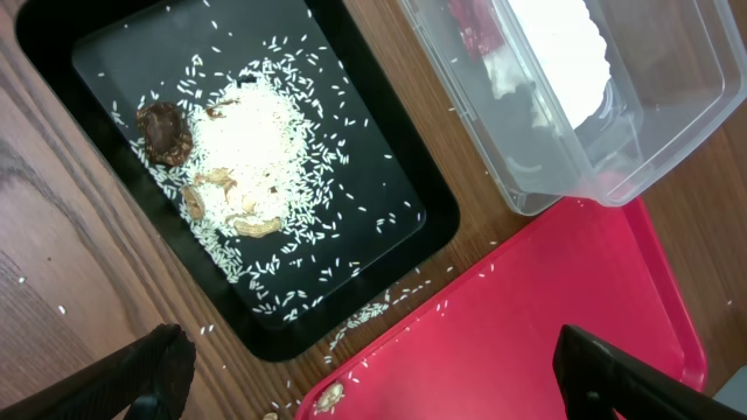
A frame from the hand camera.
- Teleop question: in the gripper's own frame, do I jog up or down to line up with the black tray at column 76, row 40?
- up
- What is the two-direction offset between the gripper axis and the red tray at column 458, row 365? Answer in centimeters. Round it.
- 8 centimeters right; 21 centimeters down
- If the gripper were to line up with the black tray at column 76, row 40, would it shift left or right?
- left
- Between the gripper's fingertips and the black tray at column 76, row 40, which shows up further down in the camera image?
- the gripper's fingertips
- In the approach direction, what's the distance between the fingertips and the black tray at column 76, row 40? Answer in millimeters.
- ~204 millimeters
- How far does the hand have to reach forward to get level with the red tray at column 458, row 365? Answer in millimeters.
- ~179 millimeters
